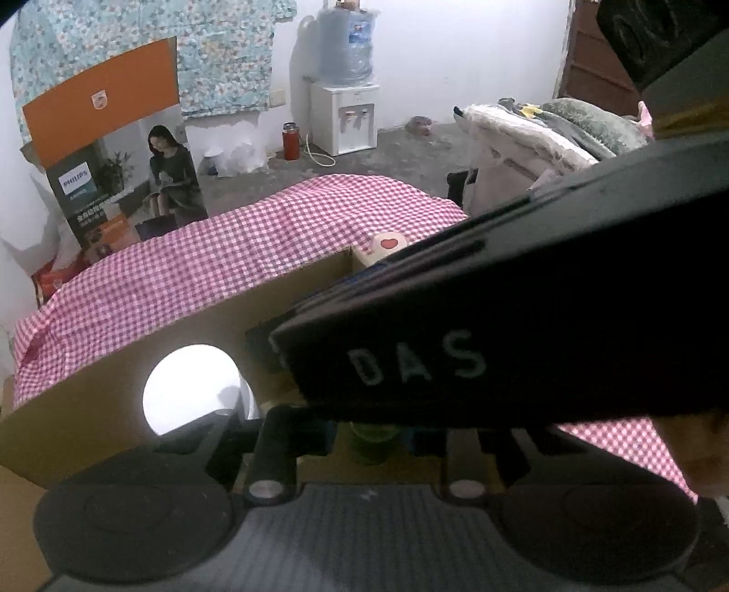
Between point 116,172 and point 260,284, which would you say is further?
point 116,172

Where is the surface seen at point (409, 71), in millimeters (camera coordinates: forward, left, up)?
(1522, -226, 1316)

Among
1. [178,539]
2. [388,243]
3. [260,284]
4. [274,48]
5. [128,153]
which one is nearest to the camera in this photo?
[178,539]

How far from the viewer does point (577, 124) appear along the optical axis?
0.549 metres

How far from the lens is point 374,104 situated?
1402 mm

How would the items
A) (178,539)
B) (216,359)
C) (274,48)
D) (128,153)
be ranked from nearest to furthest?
(178,539), (216,359), (128,153), (274,48)

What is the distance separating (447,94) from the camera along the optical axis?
1742 mm

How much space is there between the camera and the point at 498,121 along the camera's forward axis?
518mm

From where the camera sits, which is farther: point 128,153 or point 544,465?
point 128,153

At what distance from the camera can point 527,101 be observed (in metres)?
2.059

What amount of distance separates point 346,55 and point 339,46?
53mm

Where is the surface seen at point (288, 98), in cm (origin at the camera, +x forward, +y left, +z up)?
(138.0, 38.4, 103.2)

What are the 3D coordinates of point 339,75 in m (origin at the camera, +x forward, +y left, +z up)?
(1.247, 0.126, 1.048)

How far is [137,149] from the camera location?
0.693 meters

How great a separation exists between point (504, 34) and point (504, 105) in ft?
5.757

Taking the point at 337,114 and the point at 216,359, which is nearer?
the point at 216,359

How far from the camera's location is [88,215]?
0.703 meters

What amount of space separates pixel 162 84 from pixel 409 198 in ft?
2.488

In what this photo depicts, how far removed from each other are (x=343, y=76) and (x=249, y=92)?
435 millimetres

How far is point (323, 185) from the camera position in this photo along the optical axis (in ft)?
1.463

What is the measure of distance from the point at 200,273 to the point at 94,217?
0.771m

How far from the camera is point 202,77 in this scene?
109.1 cm

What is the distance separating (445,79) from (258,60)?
3.609ft
